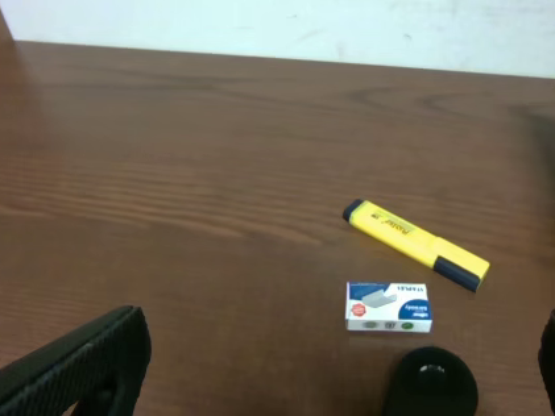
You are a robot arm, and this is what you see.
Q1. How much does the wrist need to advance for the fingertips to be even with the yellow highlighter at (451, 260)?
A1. 17.6 centimeters.

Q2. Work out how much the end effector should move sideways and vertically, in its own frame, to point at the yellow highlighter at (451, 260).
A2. Right: 7.7 centimeters, down: 11.1 centimeters.

